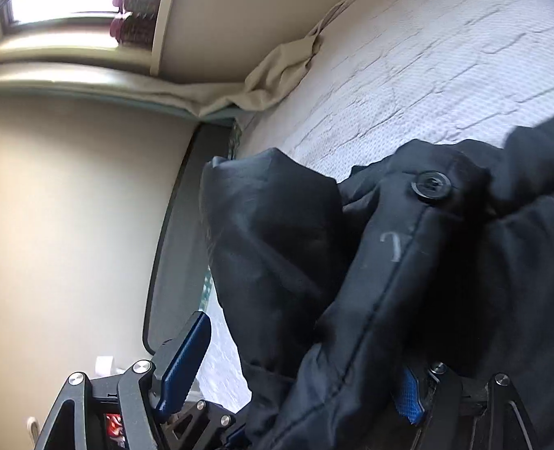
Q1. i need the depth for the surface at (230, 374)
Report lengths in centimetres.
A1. 53.5 centimetres

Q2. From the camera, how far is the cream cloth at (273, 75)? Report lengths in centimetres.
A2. 72.1 centimetres

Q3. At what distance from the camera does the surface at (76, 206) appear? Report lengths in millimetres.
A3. 889 millimetres

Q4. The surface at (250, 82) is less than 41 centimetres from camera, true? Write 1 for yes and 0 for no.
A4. 0

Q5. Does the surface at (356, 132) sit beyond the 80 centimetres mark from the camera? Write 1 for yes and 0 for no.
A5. 0

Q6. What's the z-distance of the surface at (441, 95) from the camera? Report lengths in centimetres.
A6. 20.7 centimetres

